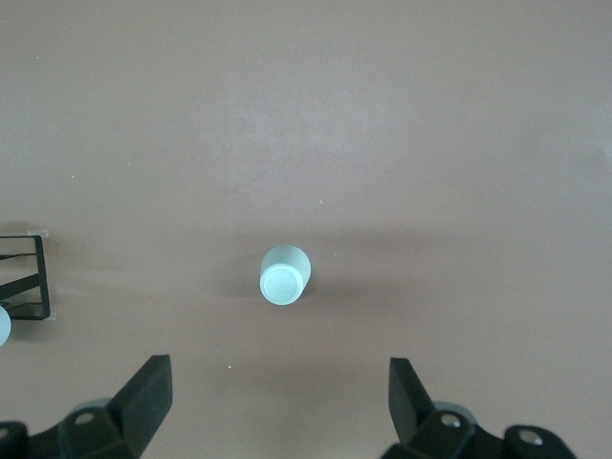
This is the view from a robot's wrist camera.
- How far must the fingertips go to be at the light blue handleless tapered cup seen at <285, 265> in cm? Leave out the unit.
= 30.9
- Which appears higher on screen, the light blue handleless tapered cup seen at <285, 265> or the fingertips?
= the light blue handleless tapered cup seen at <285, 265>
